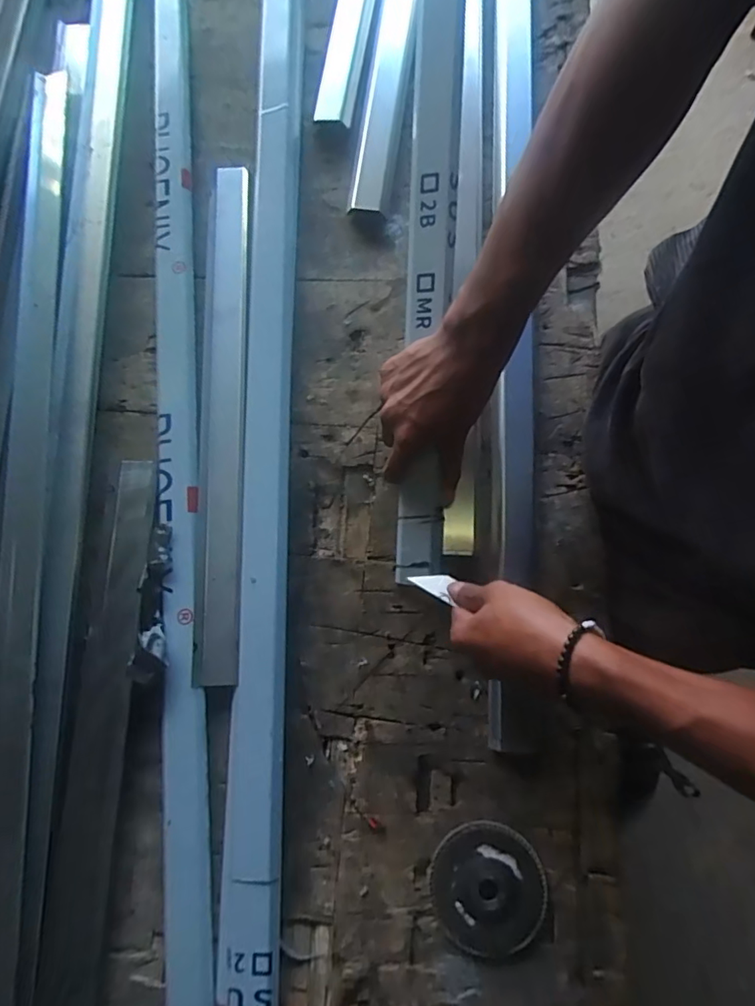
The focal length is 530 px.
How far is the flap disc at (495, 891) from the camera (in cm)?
44.0
